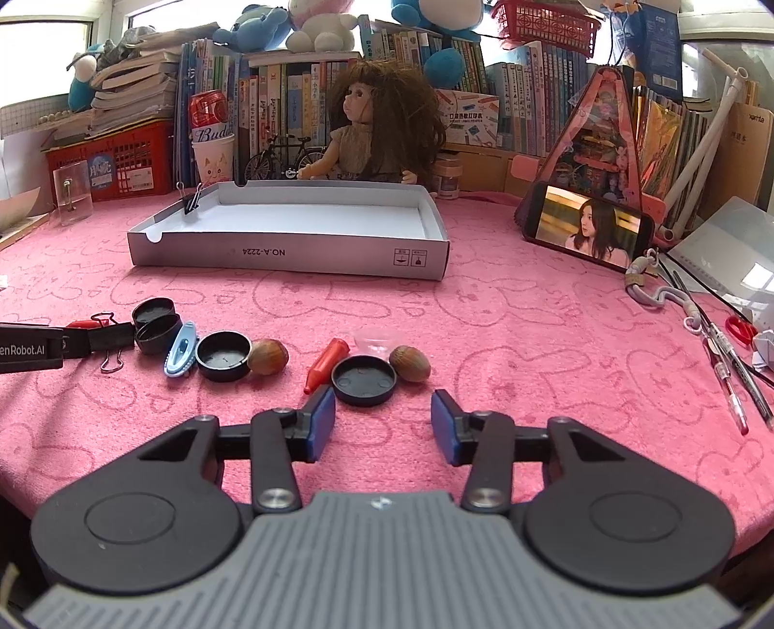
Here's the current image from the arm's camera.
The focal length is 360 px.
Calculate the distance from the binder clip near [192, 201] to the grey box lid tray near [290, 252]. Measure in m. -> 0.216 m
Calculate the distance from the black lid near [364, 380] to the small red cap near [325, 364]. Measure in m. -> 0.022 m
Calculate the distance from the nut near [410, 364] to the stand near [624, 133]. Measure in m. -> 0.400 m
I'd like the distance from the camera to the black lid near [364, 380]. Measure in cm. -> 19.1 cm
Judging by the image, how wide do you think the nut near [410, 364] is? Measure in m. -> 0.024 m
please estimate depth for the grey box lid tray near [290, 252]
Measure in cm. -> 28.8 cm
